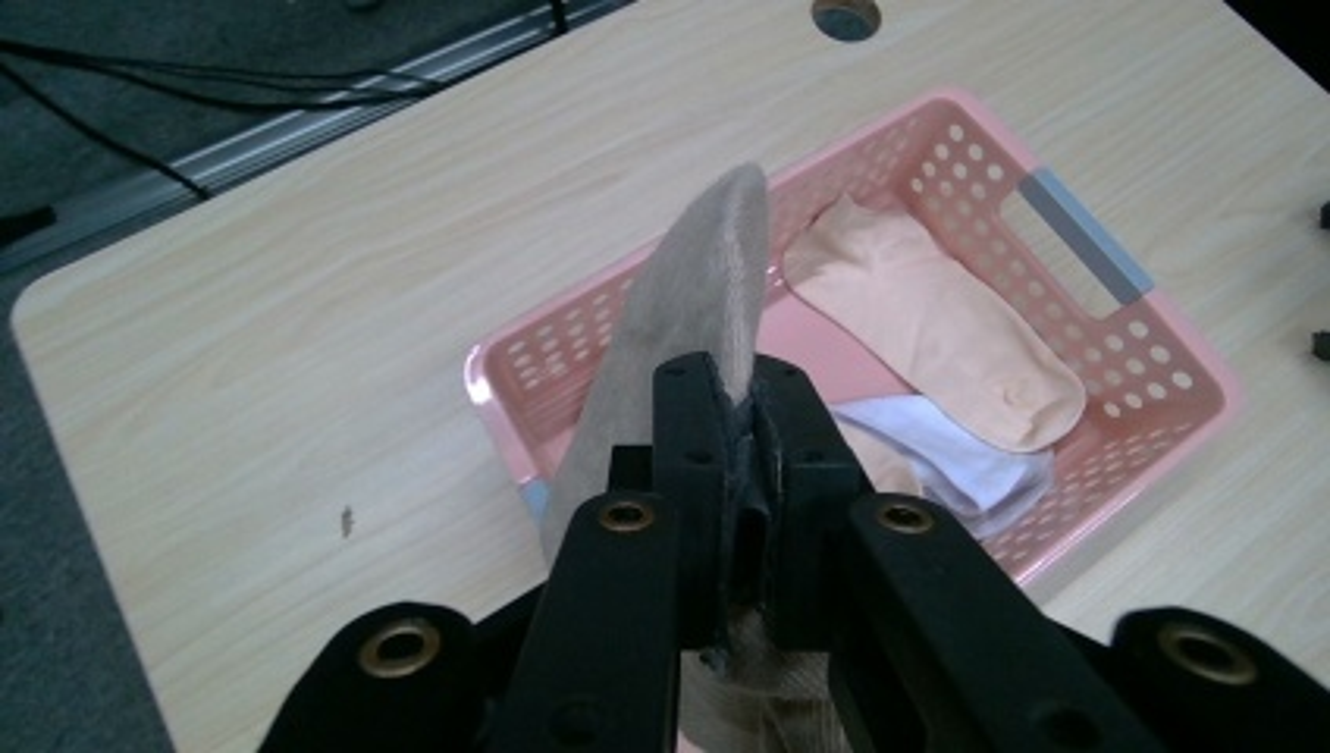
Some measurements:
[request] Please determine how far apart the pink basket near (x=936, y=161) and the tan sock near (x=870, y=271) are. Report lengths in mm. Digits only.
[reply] 70
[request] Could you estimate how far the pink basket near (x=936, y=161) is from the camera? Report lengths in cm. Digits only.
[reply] 38.2
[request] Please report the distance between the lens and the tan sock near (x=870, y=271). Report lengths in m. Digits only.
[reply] 0.402
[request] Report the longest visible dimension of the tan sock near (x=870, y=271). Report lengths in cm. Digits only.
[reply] 17.9
